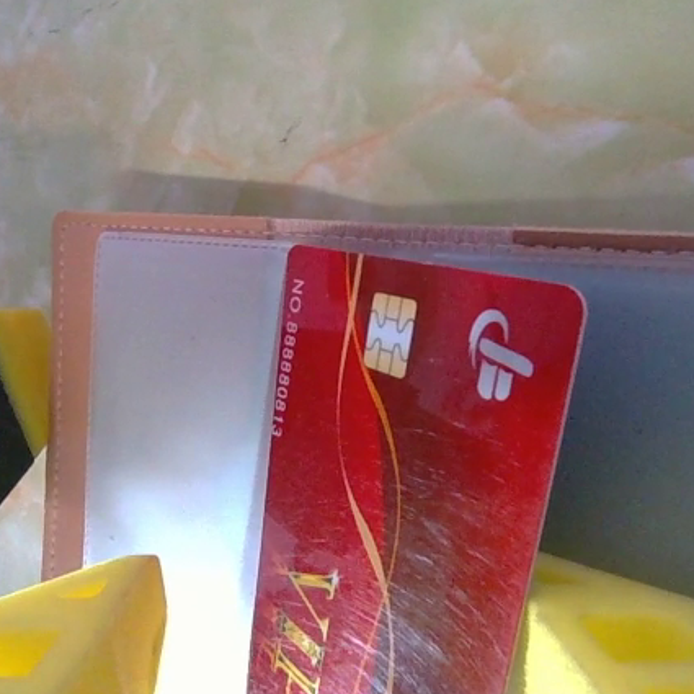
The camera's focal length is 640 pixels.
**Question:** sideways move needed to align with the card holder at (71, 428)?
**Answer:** Left 56 mm

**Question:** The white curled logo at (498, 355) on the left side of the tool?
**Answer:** No

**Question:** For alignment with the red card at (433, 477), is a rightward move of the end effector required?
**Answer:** Yes

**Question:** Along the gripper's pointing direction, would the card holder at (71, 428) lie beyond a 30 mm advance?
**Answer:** Yes

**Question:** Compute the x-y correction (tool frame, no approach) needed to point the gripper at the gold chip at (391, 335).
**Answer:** Right 9 mm, up 37 mm

